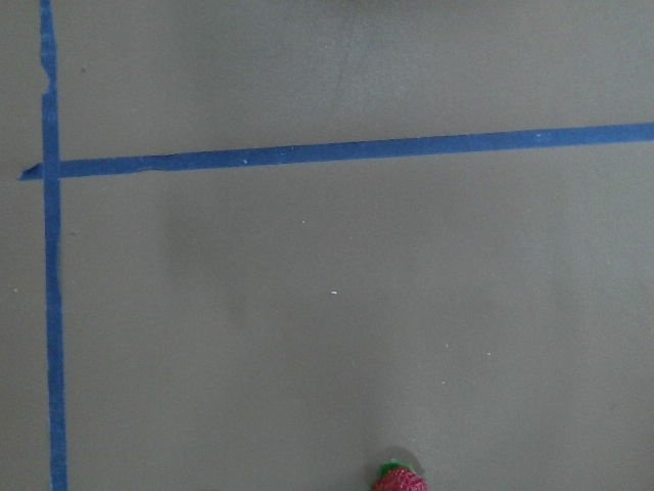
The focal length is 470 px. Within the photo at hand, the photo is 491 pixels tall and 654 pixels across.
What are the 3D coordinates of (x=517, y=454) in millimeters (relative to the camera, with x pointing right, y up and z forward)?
(103, -115, 257)

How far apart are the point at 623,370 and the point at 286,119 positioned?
0.760ft

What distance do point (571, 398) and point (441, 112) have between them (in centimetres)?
17.3

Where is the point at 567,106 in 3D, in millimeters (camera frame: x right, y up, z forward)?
(133, 76, 262)

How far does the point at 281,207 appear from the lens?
266 mm

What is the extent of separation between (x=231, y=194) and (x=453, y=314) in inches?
5.54

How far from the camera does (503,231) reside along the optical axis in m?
0.26

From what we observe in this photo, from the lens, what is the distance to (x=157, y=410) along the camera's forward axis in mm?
265

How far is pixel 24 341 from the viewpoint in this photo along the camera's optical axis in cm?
26.9

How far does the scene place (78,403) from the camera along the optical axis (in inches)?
10.49

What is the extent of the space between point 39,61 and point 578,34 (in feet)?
1.01

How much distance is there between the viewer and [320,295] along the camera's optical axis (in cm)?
26.4

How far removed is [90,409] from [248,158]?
0.17 meters

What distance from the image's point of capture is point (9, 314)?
0.884 feet

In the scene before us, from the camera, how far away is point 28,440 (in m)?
0.27

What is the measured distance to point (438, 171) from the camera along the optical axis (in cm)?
26.4

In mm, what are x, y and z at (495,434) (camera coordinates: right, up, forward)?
(91, -104, 258)

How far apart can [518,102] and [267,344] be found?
194mm
